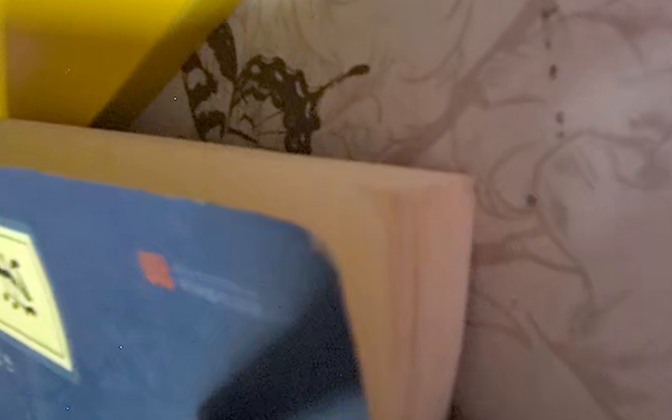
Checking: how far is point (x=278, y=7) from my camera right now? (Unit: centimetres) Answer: The camera is 12.0cm from point (x=278, y=7).
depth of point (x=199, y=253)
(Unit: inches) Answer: Close to 3.5in.
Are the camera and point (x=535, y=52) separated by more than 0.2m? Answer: No
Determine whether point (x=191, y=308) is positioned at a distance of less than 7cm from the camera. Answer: No
